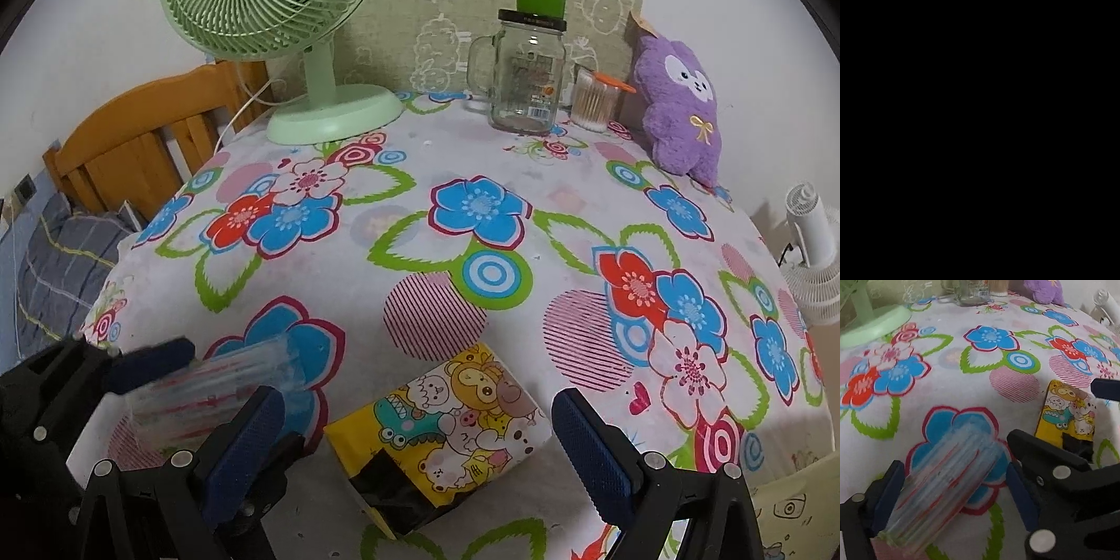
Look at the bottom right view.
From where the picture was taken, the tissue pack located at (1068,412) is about 13 cm away.
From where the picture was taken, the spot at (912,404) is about 16 cm away.
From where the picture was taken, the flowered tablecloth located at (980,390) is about 17 cm away.
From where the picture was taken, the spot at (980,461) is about 12 cm away.
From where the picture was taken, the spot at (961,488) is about 11 cm away.
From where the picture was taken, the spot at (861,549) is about 4 cm away.
